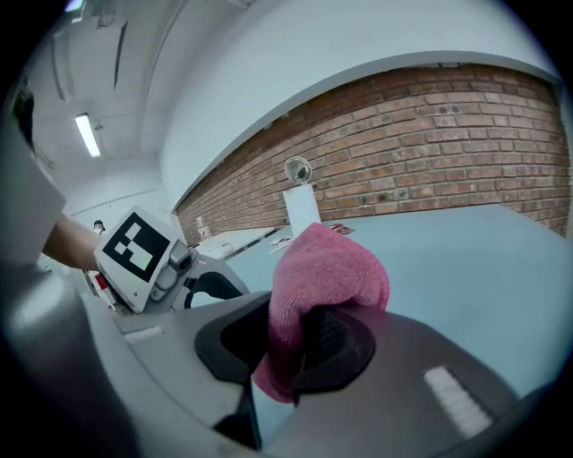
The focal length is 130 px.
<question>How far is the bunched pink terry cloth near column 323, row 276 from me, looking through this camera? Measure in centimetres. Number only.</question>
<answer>7.6</answer>
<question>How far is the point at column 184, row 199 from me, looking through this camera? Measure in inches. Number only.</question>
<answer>87.1</answer>
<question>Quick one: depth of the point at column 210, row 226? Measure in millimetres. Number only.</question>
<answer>1752</answer>
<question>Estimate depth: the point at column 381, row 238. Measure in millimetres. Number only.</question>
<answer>376</answer>
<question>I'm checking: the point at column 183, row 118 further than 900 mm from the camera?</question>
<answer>yes</answer>
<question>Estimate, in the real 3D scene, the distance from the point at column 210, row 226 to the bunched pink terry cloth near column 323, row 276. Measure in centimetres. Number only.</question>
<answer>201.5</answer>
